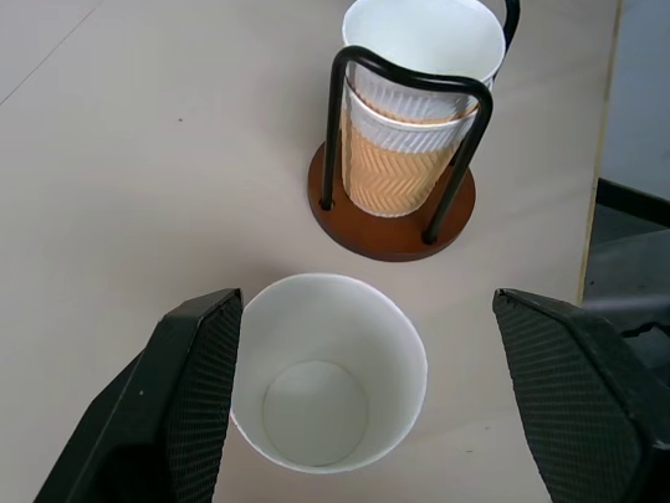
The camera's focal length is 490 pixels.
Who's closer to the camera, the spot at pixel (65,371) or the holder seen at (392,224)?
the spot at pixel (65,371)
